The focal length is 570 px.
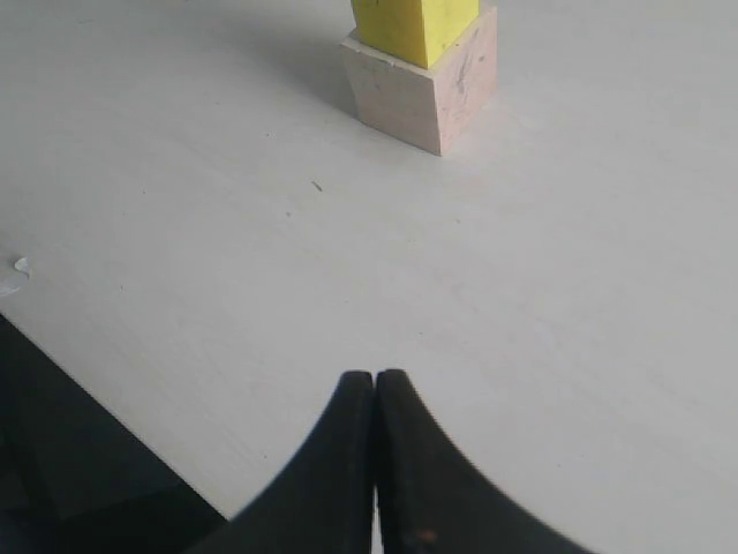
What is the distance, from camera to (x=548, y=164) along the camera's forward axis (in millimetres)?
415

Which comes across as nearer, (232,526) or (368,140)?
(232,526)

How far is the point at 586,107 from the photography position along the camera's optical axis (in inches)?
17.07

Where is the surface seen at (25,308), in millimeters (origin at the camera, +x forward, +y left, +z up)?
(440, 262, -41)

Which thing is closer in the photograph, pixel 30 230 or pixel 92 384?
pixel 92 384

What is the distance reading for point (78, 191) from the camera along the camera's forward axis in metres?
0.493

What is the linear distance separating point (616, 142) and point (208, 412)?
33.9 cm

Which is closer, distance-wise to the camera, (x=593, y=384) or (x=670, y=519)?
(x=670, y=519)

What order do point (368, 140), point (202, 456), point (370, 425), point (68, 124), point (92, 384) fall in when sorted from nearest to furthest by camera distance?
point (370, 425) → point (202, 456) → point (92, 384) → point (368, 140) → point (68, 124)

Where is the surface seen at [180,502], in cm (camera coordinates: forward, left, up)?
(35.8, 11.7, -15.4)

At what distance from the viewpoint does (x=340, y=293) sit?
1.292ft

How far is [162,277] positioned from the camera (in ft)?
1.411

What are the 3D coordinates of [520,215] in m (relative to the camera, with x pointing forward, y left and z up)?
(0.398, -0.107, 0.028)

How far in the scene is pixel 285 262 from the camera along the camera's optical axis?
41.6 cm

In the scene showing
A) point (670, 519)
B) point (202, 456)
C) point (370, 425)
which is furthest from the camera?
point (202, 456)

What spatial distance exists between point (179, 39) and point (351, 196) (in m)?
0.281

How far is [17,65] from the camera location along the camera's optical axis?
23.66 inches

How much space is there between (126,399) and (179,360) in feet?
0.137

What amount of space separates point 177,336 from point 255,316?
5.8cm

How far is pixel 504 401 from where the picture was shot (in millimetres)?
336

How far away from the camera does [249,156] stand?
47.6 cm

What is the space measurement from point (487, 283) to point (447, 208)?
0.067 m

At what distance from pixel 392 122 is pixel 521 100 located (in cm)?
10.4
